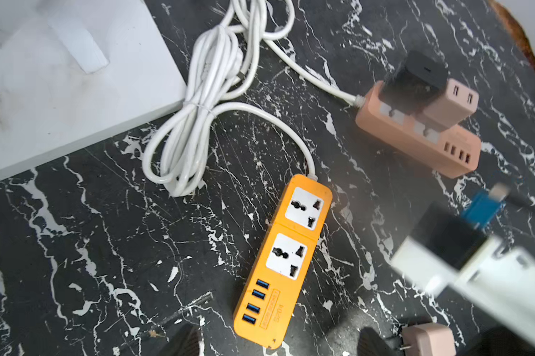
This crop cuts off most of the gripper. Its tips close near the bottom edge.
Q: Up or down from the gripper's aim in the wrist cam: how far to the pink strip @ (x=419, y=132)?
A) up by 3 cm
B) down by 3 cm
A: A
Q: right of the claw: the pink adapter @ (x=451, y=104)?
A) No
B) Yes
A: B
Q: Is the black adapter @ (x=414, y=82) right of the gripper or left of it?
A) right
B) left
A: A
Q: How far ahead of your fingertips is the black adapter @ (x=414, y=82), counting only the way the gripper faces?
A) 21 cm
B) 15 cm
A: A
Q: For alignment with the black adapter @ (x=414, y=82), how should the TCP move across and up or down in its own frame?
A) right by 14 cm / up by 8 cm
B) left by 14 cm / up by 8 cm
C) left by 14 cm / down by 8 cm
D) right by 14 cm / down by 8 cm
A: A
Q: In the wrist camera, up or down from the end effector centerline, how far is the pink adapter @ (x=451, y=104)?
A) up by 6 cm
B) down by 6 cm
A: A
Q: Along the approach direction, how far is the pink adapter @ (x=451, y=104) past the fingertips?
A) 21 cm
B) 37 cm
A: A
